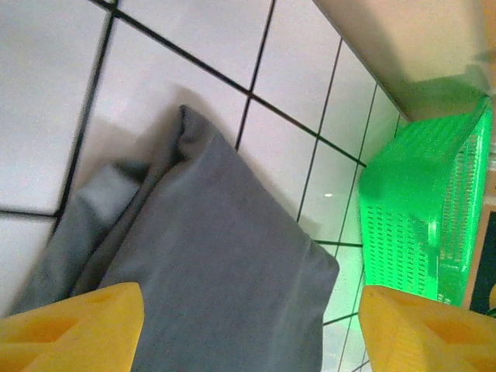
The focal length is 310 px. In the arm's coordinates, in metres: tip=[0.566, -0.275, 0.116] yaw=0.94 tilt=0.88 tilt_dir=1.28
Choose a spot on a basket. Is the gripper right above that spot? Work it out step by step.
Basket: at (421, 189)
Going straight down, the gripper lands at: (126, 237)
Offset right in the picture ≈ 0.274 m
Offset up in the picture ≈ -0.010 m (measured in the arm's xy plane; from this camera angle, the point appears above the landing spot)
Picture right, in the arm's axes = (cos(yaw), sin(yaw)) = (cos(0.94), sin(0.94)) = (0.590, 0.808)
Picture up, in the arm's axes = (-sin(yaw), cos(yaw)) = (-0.808, 0.590)
Move = offset right · picture right + offset up · picture up = 0.274 · (0.590, 0.808) + (-0.010) · (-0.808, 0.590) = (0.170, 0.215) m
New position = tip + move = (0.566, -0.275) + (0.170, 0.215) = (0.736, -0.060) m
Distance to move = √(0.170² + 0.215²) = 0.274 m
Lined up (within 0.02 m)? 0.274 ≥ 0.02, so no
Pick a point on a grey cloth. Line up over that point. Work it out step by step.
Grey cloth: at (236, 283)
Going straight down, the gripper lands at: (126, 237)
Offset right in the picture ≈ 0.071 m
Offset up in the picture ≈ -0.052 m
Picture right, in the arm's axes = (cos(yaw), sin(yaw)) = (cos(0.94), sin(0.94)) = (0.590, 0.808)
Picture up, in the arm's axes = (-sin(yaw), cos(yaw)) = (-0.808, 0.590)
Move = offset right · picture right + offset up · picture up = 0.071 · (0.590, 0.808) + (-0.052) · (-0.808, 0.590) = (0.084, 0.027) m
New position = tip + move = (0.566, -0.275) + (0.084, 0.027) = (0.650, -0.248) m
Distance to move = √(0.084² + 0.027²) = 0.088 m
Already lined up (within 0.02 m)? 0.088 ≥ 0.02, so no
